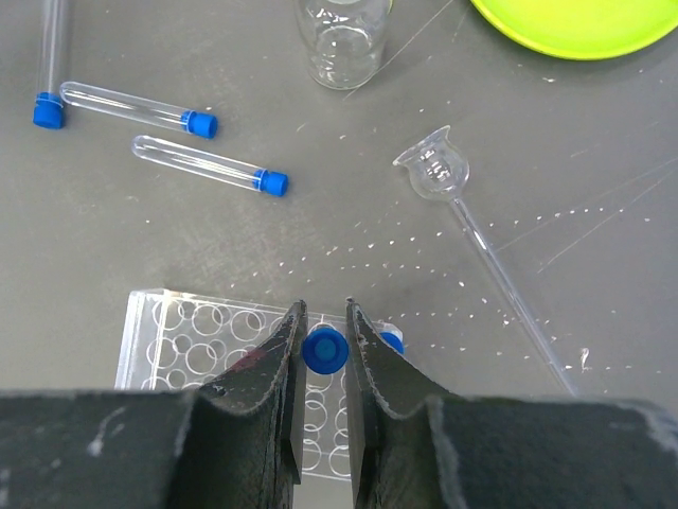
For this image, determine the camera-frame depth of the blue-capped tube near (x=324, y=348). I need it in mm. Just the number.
121
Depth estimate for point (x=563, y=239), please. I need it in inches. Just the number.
9
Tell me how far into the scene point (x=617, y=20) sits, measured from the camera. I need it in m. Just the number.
0.23
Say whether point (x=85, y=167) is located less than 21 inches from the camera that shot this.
Yes
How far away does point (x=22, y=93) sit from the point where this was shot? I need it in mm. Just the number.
235
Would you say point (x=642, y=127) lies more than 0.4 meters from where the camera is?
No
